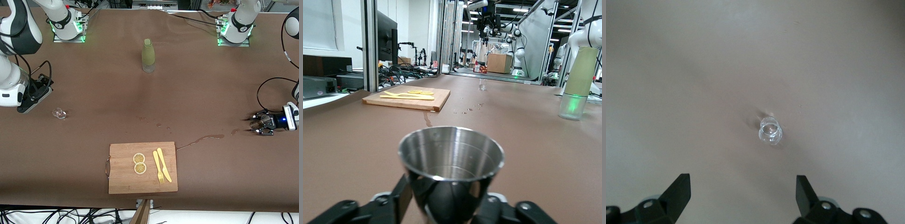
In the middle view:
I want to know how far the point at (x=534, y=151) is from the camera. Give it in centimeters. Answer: 35.3 centimeters.
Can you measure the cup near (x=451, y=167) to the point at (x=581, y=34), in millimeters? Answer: 1136 millimeters.
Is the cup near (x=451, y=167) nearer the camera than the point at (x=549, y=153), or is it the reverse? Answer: The cup near (x=451, y=167).
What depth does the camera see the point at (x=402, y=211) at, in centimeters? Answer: 13.0 centimeters.
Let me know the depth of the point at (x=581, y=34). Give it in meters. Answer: 0.929 meters.
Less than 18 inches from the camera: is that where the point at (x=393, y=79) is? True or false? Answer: False.
